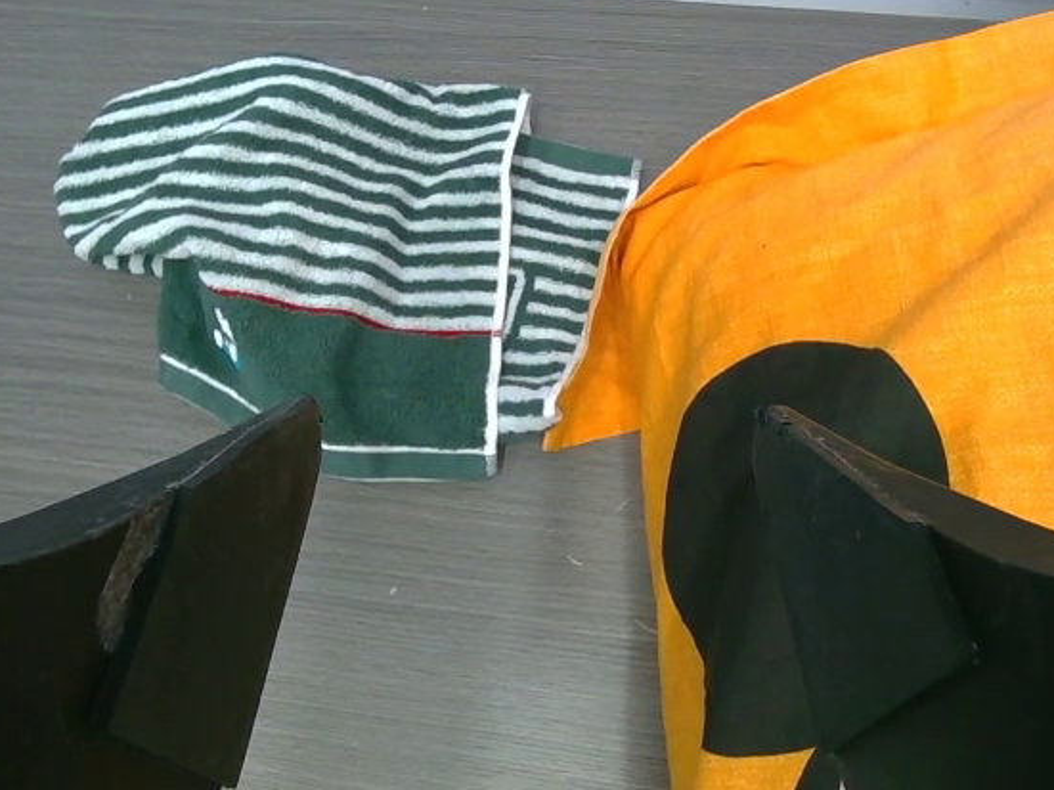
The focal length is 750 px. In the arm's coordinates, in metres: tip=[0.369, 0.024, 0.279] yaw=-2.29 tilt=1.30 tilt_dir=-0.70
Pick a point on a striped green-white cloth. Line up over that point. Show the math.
Striped green-white cloth: at (366, 243)
Going straight down, the gripper lands at: (576, 572)
Offset right in the picture ~ -0.115 m
Offset up in the picture ~ 0.172 m
Picture right, in the arm's axes = (cos(yaw), sin(yaw)) = (cos(-2.29), sin(-2.29)) = (-0.659, -0.752)
Picture up, in the arm's axes = (-sin(yaw), cos(yaw)) = (0.752, -0.659)
Move = offset right * picture right + offset up * picture up = -0.115 * (-0.659, -0.752) + 0.172 * (0.752, -0.659) = (0.205, -0.027) m
Target = tip + move = (0.369, 0.024) + (0.205, -0.027) = (0.574, -0.003) m
Length of the move = sqrt(0.205**2 + (-0.027)**2) = 0.207 m
Lined up before moving (within 0.02 m)? 0.207 >= 0.02, so no
